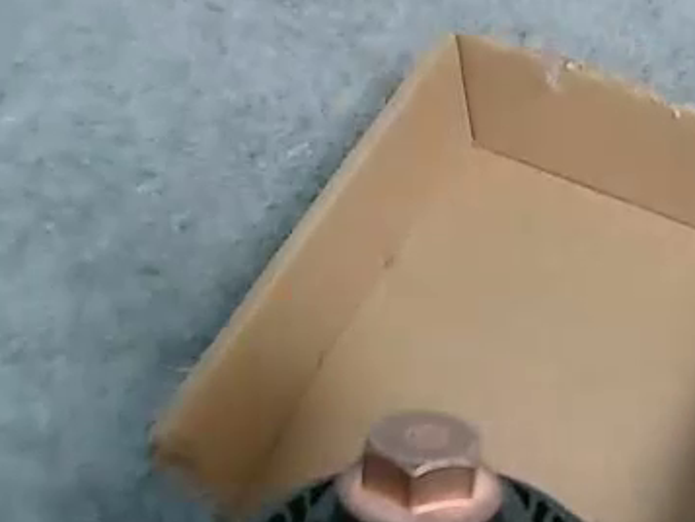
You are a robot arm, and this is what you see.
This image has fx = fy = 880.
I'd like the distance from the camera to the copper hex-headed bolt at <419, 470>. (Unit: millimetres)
I'd estimate 105 millimetres.
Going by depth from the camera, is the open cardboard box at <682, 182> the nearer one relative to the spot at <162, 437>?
No.
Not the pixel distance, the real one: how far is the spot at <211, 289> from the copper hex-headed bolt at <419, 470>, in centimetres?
Best guess: 20.5 centimetres.
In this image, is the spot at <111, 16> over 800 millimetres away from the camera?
No.
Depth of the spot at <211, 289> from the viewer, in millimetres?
Looks like 302 millimetres.
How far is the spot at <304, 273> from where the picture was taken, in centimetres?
That's 24.6 centimetres.
